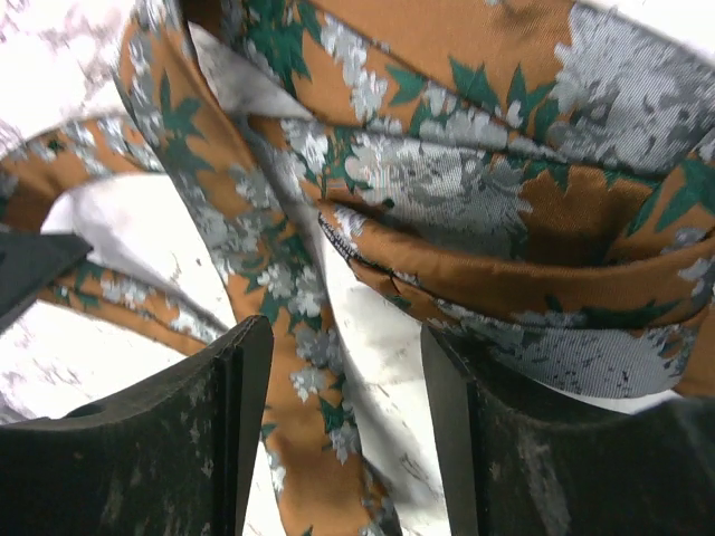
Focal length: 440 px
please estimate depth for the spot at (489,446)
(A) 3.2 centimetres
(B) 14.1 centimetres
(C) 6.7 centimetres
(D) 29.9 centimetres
C
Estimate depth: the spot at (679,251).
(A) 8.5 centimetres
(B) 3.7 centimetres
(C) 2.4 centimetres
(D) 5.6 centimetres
A
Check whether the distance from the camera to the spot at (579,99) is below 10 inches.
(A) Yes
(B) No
A
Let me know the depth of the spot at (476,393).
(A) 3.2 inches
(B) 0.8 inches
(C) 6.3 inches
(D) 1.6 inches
A
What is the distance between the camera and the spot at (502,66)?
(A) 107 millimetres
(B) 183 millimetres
A
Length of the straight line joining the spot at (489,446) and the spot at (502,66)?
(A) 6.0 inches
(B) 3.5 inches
B
